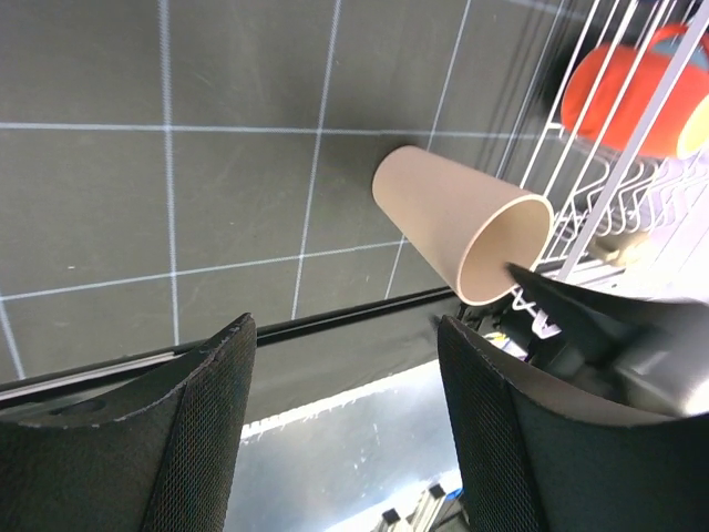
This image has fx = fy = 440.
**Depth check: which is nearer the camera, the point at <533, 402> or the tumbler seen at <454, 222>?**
The point at <533, 402>

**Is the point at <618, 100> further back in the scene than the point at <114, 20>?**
Yes

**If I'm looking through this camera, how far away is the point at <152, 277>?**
31.5 centimetres

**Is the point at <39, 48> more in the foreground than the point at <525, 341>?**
Yes

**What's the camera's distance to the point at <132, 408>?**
7.2 centimetres

